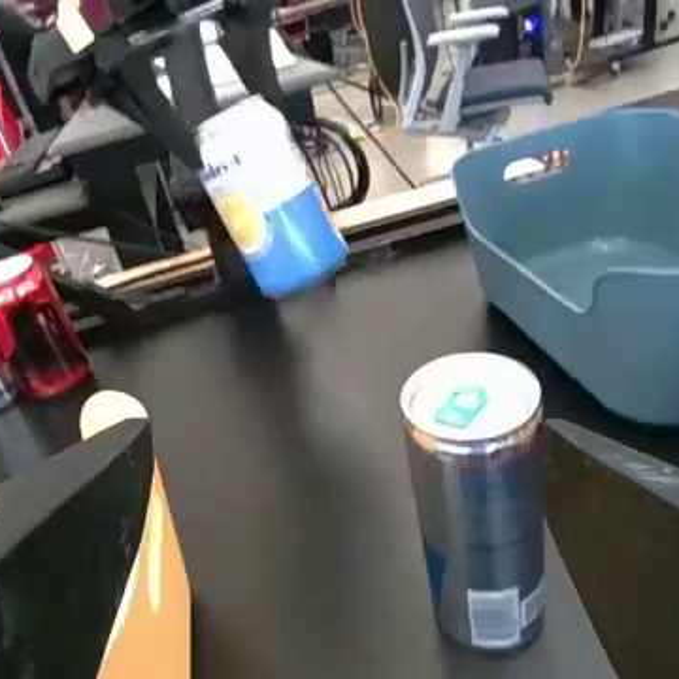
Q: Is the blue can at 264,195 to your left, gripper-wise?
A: Yep.
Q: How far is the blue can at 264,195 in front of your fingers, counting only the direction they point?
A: I'd say 28.8 cm.
